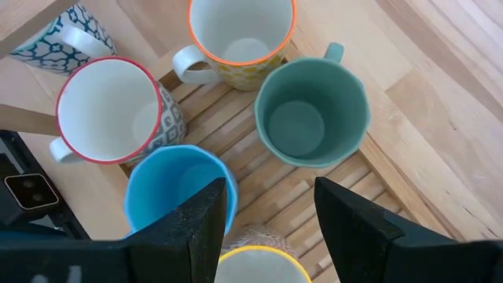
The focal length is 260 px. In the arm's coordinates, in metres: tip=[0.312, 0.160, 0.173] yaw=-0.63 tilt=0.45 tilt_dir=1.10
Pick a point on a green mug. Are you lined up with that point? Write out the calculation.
Green mug: pixel (311, 104)
Where the gripper would land: (271, 172)
Error right in the picture ≈ 0.044 m
Error up in the picture ≈ 0.077 m
Picture right, in the arm's axes = (cos(yaw), sin(yaw)) = (cos(-0.63), sin(-0.63)) = (0.808, -0.589)
Picture up, in the arm's axes = (-sin(yaw), cos(yaw)) = (0.589, 0.808)
Move = error right * picture right + error up * picture up = 0.044 * (0.808, -0.589) + 0.077 * (0.589, 0.808) = (0.081, 0.036) m
Goal = tip + move = (0.312, 0.160) + (0.081, 0.036) = (0.393, 0.196) m
Length of the move = sqrt(0.081^2 + 0.036^2) = 0.089 m
Lined up (within 0.02 m)? 0.089 >= 0.02, so no
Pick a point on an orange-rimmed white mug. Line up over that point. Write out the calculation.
Orange-rimmed white mug: pixel (241, 28)
Where the gripper would land: (271, 172)
Error right in the picture ≈ -0.031 m
Error up in the picture ≈ 0.153 m
Picture right, in the arm's axes = (cos(yaw), sin(yaw)) = (cos(-0.63), sin(-0.63)) = (0.808, -0.589)
Picture up, in the arm's axes = (-sin(yaw), cos(yaw)) = (0.589, 0.808)
Move = error right * picture right + error up * picture up = -0.031 * (0.808, -0.589) + 0.153 * (0.589, 0.808) = (0.065, 0.142) m
Goal = tip + move = (0.312, 0.160) + (0.065, 0.142) = (0.377, 0.302) m
Length of the move = sqrt(0.065^2 + 0.142^2) = 0.156 m
Lined up before the move (within 0.02 m)? 0.156 >= 0.02, so no
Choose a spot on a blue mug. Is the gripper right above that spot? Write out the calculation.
Blue mug: pixel (181, 167)
Where the gripper would land: (271, 172)
Error right in the picture ≈ -0.096 m
Error up in the picture ≈ 0.006 m
Picture right, in the arm's axes = (cos(yaw), sin(yaw)) = (cos(-0.63), sin(-0.63)) = (0.808, -0.589)
Picture up, in the arm's axes = (-sin(yaw), cos(yaw)) = (0.589, 0.808)
Move = error right * picture right + error up * picture up = -0.096 * (0.808, -0.589) + 0.006 * (0.589, 0.808) = (-0.074, 0.061) m
Goal = tip + move = (0.312, 0.160) + (-0.074, 0.061) = (0.238, 0.221) m
Length of the move = sqrt((-0.074)^2 + 0.061^2) = 0.096 m
Lined up (within 0.02 m)? 0.096 >= 0.02, so no
